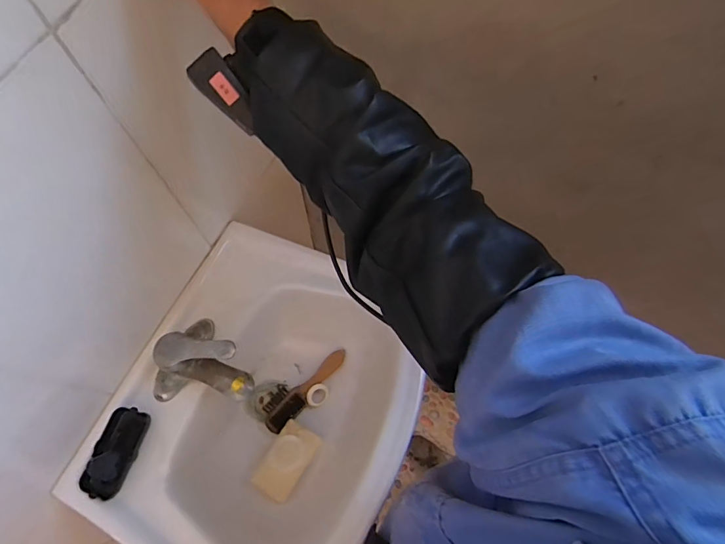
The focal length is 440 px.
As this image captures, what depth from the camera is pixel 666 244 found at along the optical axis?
72.9cm

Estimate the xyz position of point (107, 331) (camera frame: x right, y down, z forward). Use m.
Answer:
(-0.328, 0.077, 0.561)

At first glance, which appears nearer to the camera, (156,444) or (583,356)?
(583,356)

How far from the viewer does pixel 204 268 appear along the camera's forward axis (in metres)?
0.68

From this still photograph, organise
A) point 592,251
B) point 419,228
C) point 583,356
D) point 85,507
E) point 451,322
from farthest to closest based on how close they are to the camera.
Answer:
point 592,251
point 85,507
point 419,228
point 451,322
point 583,356

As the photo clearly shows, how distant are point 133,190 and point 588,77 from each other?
506mm

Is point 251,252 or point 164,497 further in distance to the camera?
point 251,252

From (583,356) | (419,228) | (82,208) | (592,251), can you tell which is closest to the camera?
(583,356)

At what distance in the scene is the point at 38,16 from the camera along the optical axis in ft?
1.04

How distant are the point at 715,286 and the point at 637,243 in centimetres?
13.6

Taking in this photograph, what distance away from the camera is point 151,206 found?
0.53 m

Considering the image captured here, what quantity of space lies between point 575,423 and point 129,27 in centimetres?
46.9

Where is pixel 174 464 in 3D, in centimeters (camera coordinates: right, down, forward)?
(-26.0, 26.6, 60.4)

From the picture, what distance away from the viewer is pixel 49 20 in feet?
1.07

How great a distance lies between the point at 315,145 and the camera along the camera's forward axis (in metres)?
0.33

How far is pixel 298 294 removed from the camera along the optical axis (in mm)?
721

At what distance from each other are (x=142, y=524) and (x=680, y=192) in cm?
86.2

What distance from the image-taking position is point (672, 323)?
0.87m

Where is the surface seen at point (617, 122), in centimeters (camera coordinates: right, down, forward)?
(29.0, -17.0, 49.8)

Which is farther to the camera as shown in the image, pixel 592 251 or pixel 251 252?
pixel 592 251

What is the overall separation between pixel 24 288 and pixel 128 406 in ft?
0.79

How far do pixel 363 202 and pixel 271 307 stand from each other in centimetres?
44.3

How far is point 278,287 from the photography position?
0.71 m
